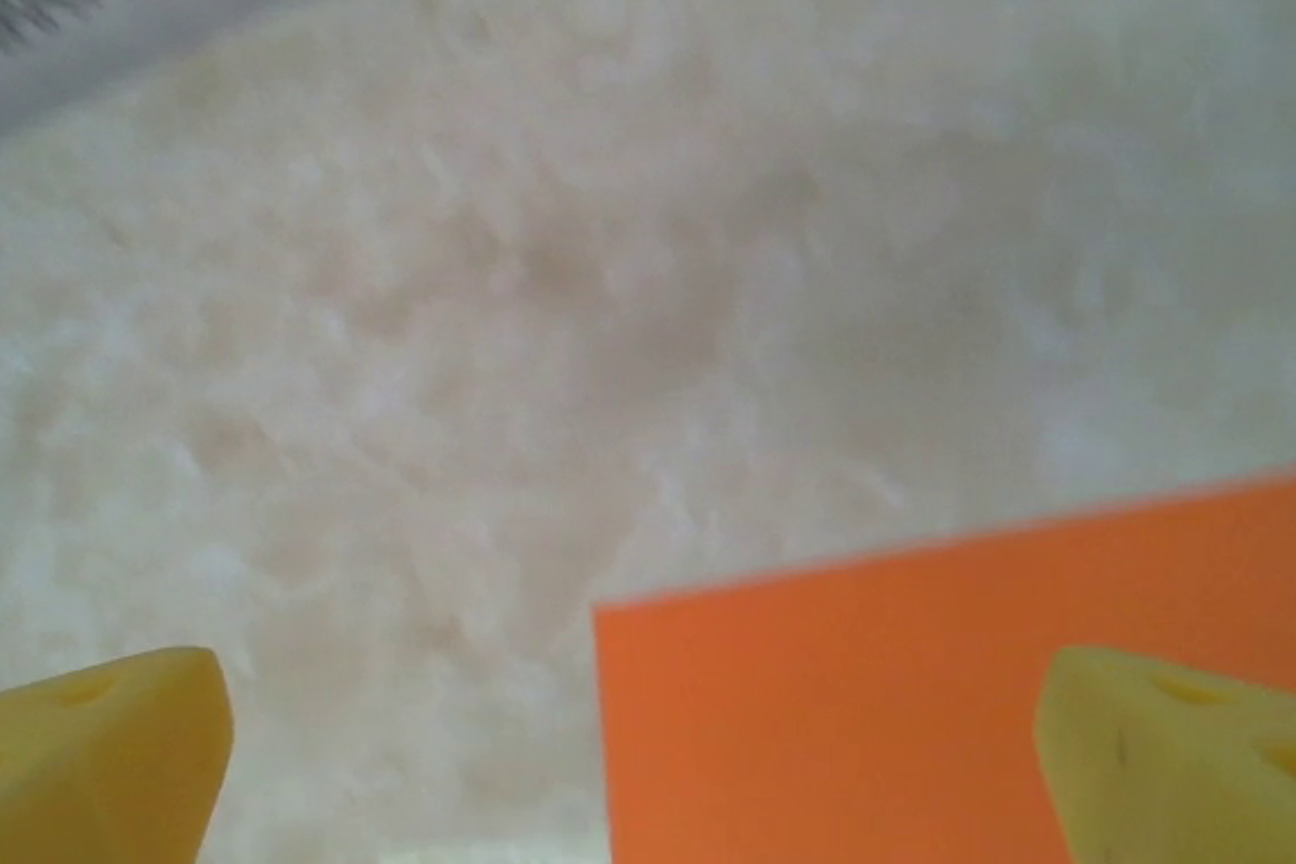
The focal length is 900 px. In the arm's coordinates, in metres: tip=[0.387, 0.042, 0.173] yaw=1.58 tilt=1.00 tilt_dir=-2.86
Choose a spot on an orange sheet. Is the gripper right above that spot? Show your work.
Orange sheet: at (820, 728)
Where the gripper would land: (874, 771)
Offset right in the picture: about -0.013 m
Offset up in the picture: about 0.011 m
Picture right, in the arm's axes = (cos(yaw), sin(yaw)) = (cos(1.58), sin(1.58)) = (-0.009, 1.000)
Picture up, in the arm's axes = (-sin(yaw), cos(yaw)) = (-1.000, -0.009)
Move = offset right * picture right + offset up * picture up = -0.013 * (-0.009, 1.000) + 0.011 * (-1.000, -0.009) = (-0.011, -0.013) m
New position = tip + move = (0.387, 0.042) + (-0.011, -0.013) = (0.376, 0.029) m
Distance to move = sqrt((-0.011)^2 + (-0.013)^2) = 0.017 m
Lined up (within 0.02 m)? 0.017 < 0.02, so yes
